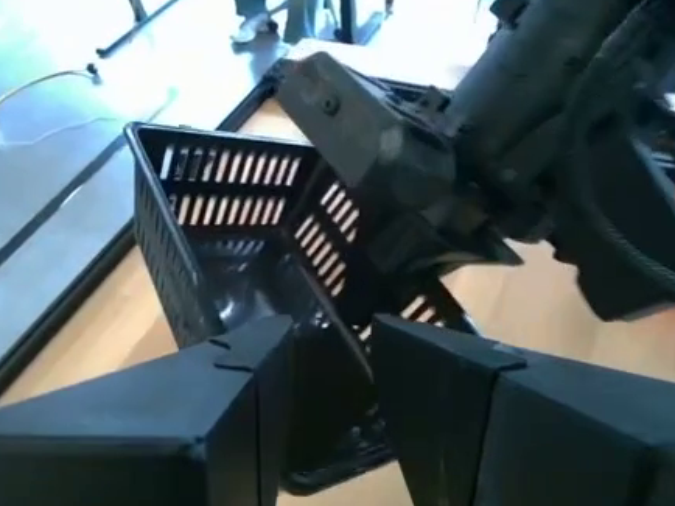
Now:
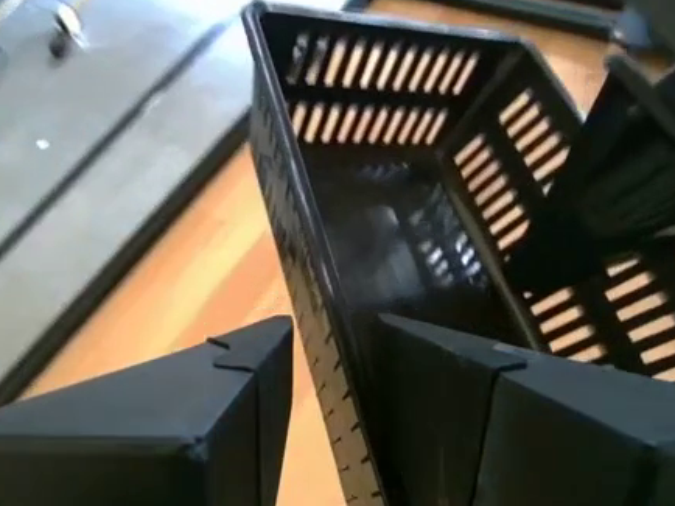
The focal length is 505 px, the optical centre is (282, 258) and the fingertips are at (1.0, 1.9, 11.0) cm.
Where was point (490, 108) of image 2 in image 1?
[314, 195]
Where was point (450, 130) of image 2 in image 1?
[288, 212]
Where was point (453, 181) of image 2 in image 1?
[295, 250]
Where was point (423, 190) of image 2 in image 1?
[273, 259]
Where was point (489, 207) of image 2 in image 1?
[322, 267]
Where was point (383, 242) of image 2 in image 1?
[249, 299]
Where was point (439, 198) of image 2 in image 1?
[286, 264]
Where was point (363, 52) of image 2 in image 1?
[216, 155]
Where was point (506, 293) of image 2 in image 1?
[341, 328]
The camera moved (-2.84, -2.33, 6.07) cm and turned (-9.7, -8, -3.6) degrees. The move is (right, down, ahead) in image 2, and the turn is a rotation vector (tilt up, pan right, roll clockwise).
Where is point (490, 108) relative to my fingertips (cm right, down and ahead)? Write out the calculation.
Match in image 1: (314, 195)
Lens distortion: small
Without the rotation = (314, 195) rotated by (9.7, 8, 3.6) degrees = (396, 108)
Shift in x = 396 - 490 = -94 px
Pixels from centre = 396 - 282 = 114 px
Depth = (focal length * move right - pixels from centre * move ahead) / shift = (505 * (-2.84) - 114 * 6.07) / (-94) = (-1434.2 - 691.98) / (-94) = -2126.18 / (-94) = 22.6 cm
Right of the camera = (x - centre x) * depth / focal length = (490 - 282) * 22.6 / 505 = 9.3 cm
Down from the camera = (y - centre y) * depth / focal length = (108 - 258) * 22.6 / 505 = -6.7 cm
From the fingertips = (right, down, depth) - fingertips = (9.3, -6.7, 22.6) - (1.0, 1.9, 11.0) = (8.3, -8.6, 11.6) cm
Between the fingers? no
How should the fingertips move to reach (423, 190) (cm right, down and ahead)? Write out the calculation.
Match in image 1: (273, 259)
Lens distortion: small
Without the rotation = (273, 259) rotated by (9.7, 8, 3.6) degrees = (347, 174)
Shift in x = 347 - 423 = -76 px
Pixels from centre = 347 - 282 = 65 px
Depth = (focal length * move right - pixels from centre * move ahead) / shift = (505 * (-2.84) - 65 * 6.07) / (-76) = (-1434.2 - 394.55) / (-76) = -1828.75 / (-76) = 24.1 cm
Right of the camera = (x - centre x) * depth / focal length = (423 - 282) * 24.1 / 505 = 6.7 cm
Down from the camera = (y - centre y) * depth / focal length = (190 - 258) * 24.1 / 505 = -3.2 cm
From the fingertips = (right, down, depth) - fingertips = (6.7, -3.2, 24.1) - (1.0, 1.9, 11.0) = (5.7, -5.1, 13.1) cm
Between the fingers? no
